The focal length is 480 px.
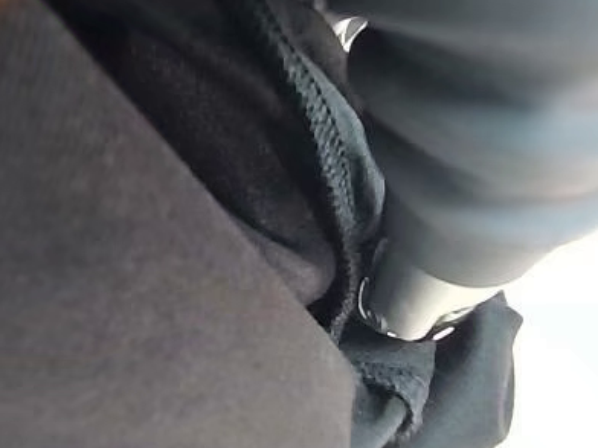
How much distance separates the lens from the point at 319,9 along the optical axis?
79 millimetres

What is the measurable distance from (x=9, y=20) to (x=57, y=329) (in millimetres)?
42

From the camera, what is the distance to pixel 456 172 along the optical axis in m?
0.078

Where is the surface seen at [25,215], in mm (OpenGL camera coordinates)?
(-38, 1, -66)

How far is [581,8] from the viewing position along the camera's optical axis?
0.054m

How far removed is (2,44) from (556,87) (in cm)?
7.1

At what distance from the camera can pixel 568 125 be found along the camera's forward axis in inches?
2.67

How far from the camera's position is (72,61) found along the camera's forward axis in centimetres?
6.6

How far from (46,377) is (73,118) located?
3.8 centimetres

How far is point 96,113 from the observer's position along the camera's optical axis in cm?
6.8

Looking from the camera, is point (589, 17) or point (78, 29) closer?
point (589, 17)

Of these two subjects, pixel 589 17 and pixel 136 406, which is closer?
pixel 589 17

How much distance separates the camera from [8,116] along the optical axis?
63 millimetres

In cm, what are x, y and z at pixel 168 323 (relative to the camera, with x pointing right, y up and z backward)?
(-2.1, -1.6, -7.7)

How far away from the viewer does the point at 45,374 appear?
0.226 feet

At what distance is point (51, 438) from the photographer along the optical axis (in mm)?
71

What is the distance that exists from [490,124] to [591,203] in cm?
2.7

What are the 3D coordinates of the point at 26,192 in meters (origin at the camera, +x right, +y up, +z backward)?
(-0.038, 0.004, -0.065)
